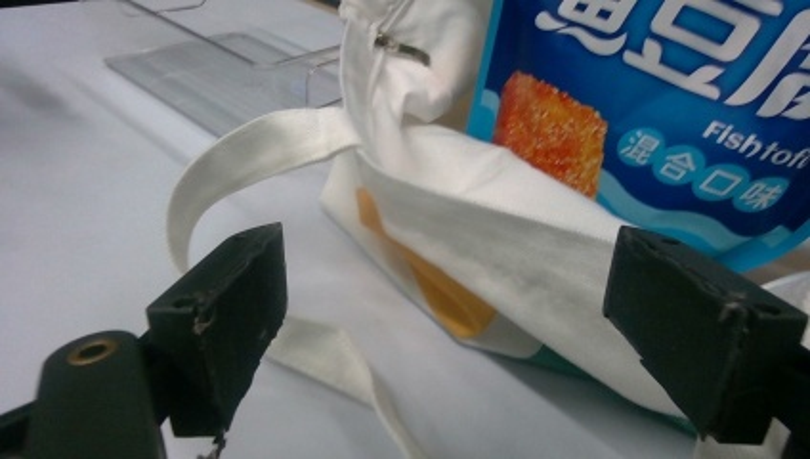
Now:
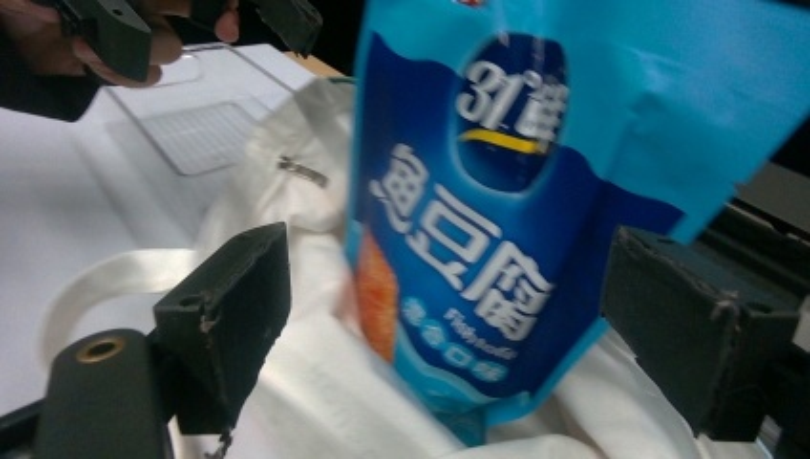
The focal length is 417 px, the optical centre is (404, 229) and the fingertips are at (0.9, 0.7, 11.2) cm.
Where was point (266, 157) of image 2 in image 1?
[364, 31]
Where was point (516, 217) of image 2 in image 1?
out of view
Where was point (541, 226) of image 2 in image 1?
out of view
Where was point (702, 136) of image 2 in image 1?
out of view
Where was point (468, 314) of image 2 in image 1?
[744, 120]
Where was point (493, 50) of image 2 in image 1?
out of view
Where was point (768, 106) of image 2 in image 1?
out of view
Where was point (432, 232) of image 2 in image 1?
[669, 34]
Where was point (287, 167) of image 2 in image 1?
[386, 43]
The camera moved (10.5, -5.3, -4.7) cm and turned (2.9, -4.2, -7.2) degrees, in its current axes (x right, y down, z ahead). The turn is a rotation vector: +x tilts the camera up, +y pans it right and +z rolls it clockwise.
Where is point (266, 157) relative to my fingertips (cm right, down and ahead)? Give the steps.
In image 1: (364, 31)
Lens distortion: small
Without the rotation = (364, 31) rotated by (-2.9, 4.2, 7.2) degrees = (418, 55)
Parallax in x = 418 - 266 = 152 px
Pixels from centre = 418 - 404 = 14 px
Depth = (focal length * move right - pixels from centre * move ahead) / parallax = (417 * 10.5 - 14 * (-4.7)) / 152 = (4378.5 - (-65.8)) / 152 = 4444.3 / 152 = 29.2 cm
Right of the camera = (x - centre x) * depth / focal length = (266 - 404) * 29.2 / 417 = -9.7 cm
Down from the camera = (y - centre y) * depth / focal length = (157 - 229) * 29.2 / 417 = -5.0 cm
Offset = (right, down, depth) - fingertips = (-9.7, -5.0, 29.2) - (0.9, 0.7, 11.2) = (-10.6, -5.7, 18.0) cm
Is that point where the fingertips would close? no
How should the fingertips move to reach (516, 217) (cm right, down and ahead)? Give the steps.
In image 1: out of view, so can't triangulate
Depth by eye ≈ 16.8 cm
Right of the camera = (x - centre x) * depth / focal length = (516 - 404) * 16.8 / 417 = 4.5 cm
Down from the camera = (y - centre y) * depth / focal length = (217 - 229) * 16.8 / 417 = -0.5 cm
Offset = (right, down, depth) - fingertips = (4.5, -0.5, 16.8) - (0.9, 0.7, 11.2) = (3.6, -1.2, 5.6) cm
Is that point where the fingertips would close? no
